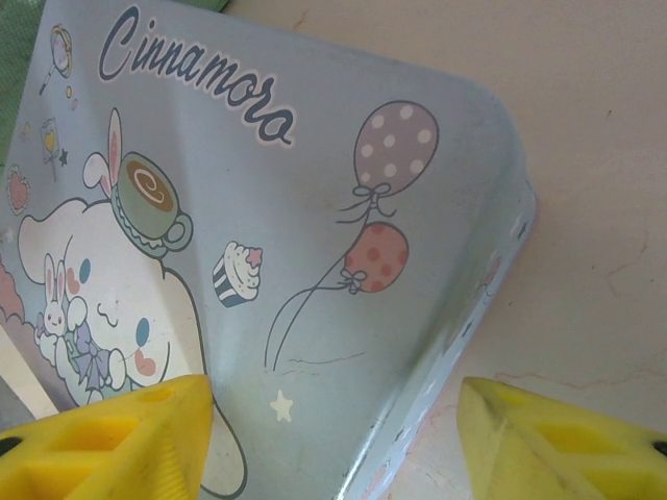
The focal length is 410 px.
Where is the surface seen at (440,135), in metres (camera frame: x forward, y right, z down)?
(0.068, 0.018, -0.019)

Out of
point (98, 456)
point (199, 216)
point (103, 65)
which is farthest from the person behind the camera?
point (103, 65)

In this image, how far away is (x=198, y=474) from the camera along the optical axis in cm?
8.6

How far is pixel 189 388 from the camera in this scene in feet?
0.272

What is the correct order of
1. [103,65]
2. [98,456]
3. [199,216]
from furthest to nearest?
[103,65], [199,216], [98,456]

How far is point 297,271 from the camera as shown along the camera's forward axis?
8.0 cm

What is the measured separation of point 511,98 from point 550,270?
0.057 m

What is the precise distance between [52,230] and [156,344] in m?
0.065

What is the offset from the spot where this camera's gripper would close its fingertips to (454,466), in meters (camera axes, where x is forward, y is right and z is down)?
(0.043, 0.040, 0.039)

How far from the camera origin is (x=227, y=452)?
9.0 centimetres

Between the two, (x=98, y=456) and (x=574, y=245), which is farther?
(x=574, y=245)

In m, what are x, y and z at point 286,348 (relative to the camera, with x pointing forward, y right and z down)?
(0.081, -0.009, 0.019)

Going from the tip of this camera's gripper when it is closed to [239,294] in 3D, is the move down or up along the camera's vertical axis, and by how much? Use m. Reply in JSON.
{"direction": "up", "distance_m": 0.024}

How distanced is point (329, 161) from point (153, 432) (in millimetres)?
56

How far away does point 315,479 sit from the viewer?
0.077 m

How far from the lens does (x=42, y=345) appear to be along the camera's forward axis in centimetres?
13.8

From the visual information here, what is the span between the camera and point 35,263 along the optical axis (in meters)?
0.141

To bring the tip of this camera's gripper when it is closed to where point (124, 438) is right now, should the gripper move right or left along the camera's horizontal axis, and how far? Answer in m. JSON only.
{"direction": "left", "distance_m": 0.038}

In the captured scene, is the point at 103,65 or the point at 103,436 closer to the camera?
the point at 103,436

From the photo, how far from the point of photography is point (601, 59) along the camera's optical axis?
121 mm

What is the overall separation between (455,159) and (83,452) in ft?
0.239

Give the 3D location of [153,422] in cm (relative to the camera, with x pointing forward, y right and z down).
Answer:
(6.9, -3.0, 2.9)

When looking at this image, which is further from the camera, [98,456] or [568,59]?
[568,59]

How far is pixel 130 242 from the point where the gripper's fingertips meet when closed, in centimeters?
6.8

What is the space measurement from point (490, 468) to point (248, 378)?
0.050 metres

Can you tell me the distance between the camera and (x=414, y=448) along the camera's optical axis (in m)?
0.145

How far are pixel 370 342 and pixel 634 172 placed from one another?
0.098 m
